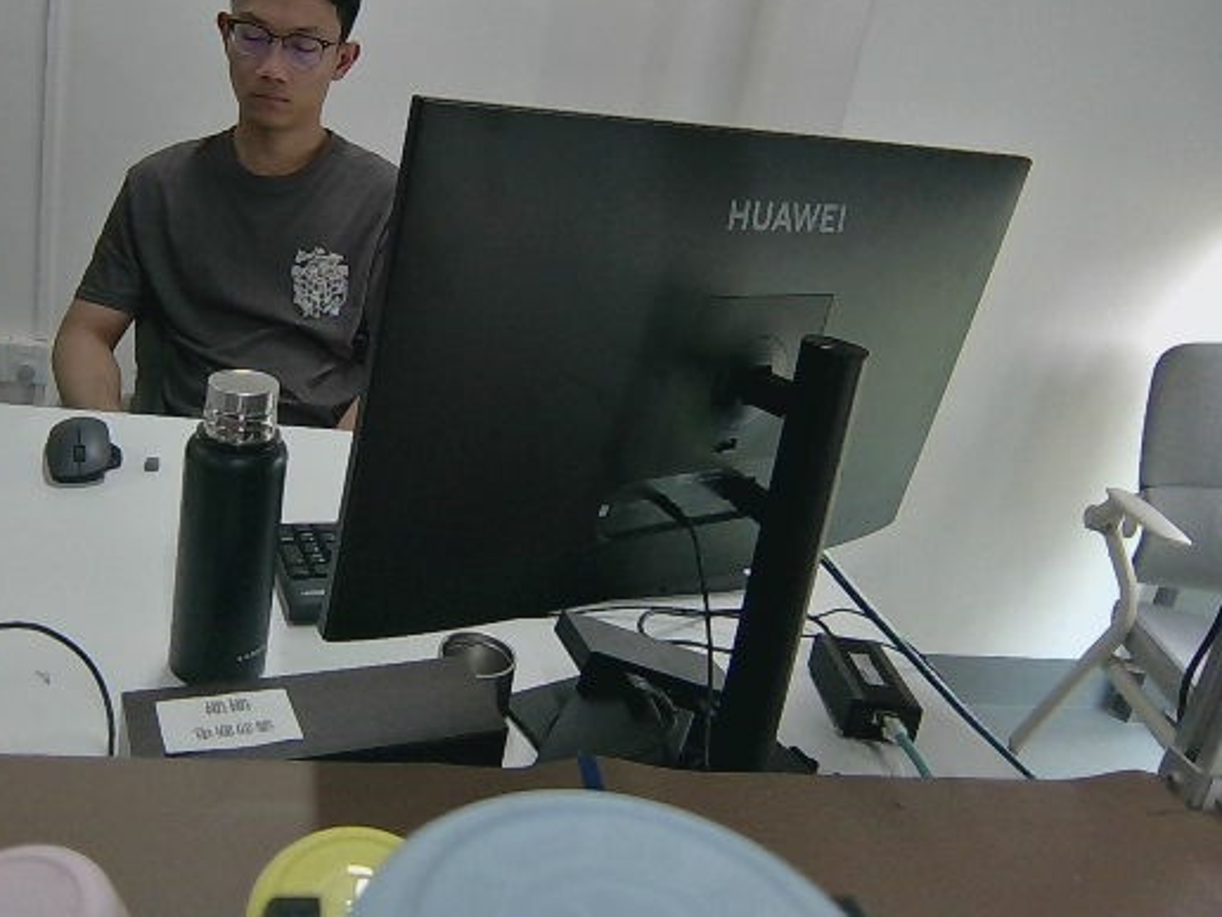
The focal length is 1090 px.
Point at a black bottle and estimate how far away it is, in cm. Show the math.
Pixel: (235, 453)
Opposite edges: (181, 523), (276, 530)
Apparent span = √((276 - 181)² + (530 - 523)²) = 95 px
Physical span ≈ 6.4 cm
Distance = focal length · physical span / apparent span = 1090 · 6.4 / 95 = 73.4 cm
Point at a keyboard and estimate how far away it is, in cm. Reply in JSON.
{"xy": [304, 548], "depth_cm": 96.2}
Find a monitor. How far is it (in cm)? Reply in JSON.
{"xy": [597, 271], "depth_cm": 61.0}
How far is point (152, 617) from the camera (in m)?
0.860
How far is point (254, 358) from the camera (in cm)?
153.9
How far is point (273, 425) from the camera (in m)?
0.757
